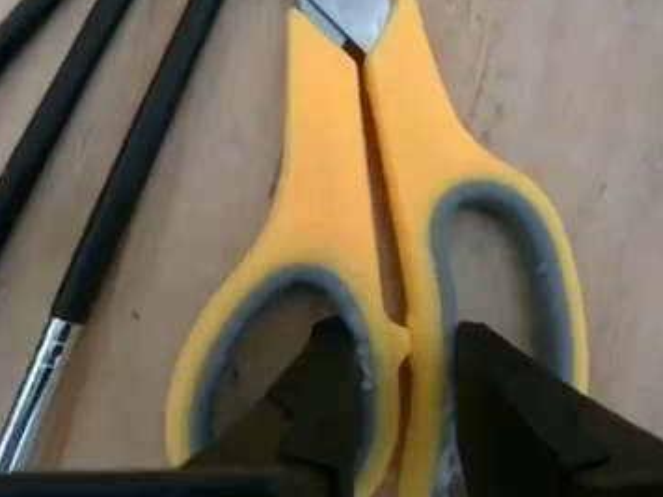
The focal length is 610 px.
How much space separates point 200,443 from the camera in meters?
0.09

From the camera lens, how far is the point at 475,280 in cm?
9.7

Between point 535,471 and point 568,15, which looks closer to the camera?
point 535,471

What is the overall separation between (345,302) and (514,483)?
0.110 feet

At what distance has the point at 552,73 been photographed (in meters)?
0.10

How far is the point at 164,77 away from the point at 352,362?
0.05 metres

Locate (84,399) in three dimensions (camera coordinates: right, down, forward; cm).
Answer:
(-3.7, 2.2, 9.0)

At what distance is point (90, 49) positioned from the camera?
0.294 ft

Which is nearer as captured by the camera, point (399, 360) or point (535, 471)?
point (535, 471)

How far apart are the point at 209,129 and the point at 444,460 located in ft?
0.20

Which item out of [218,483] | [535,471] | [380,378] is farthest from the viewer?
[380,378]

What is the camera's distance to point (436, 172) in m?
0.09

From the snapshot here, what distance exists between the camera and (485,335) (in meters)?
0.09

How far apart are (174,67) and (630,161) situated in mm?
73

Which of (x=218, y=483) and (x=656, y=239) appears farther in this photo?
(x=656, y=239)

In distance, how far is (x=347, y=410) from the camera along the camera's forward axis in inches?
2.96

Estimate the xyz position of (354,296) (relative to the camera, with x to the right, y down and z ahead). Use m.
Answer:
(0.004, 0.007, 0.090)

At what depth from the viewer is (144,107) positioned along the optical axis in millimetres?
90

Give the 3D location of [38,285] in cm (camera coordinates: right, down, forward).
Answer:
(-4.4, 0.6, 9.1)

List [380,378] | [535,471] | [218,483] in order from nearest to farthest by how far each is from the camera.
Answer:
[218,483]
[535,471]
[380,378]

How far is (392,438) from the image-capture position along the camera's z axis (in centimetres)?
8.9

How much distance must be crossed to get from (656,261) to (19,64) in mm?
102

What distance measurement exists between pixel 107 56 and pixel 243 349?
0.160 feet
